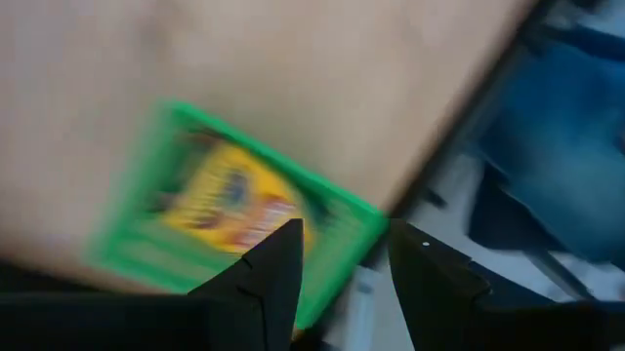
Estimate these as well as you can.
Say whether the green box at column 235, row 211 is less than 80 mm from the pincer tips.
A. Yes
B. No

B

